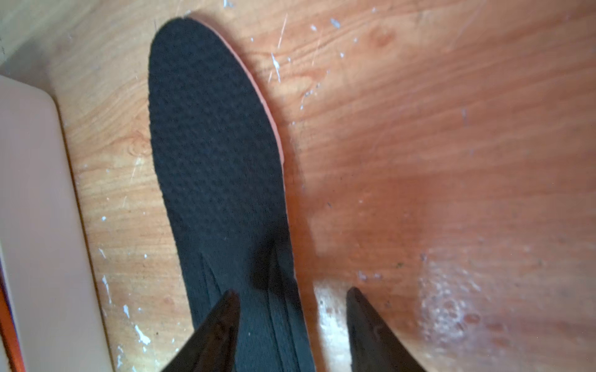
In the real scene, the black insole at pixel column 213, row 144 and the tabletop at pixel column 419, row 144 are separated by 0.098 meters, point to point.
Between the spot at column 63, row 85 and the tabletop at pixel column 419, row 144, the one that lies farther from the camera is the spot at column 63, row 85.
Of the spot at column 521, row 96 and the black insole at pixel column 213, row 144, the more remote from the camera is the black insole at pixel column 213, row 144.
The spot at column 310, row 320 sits 0.106 meters from the camera.
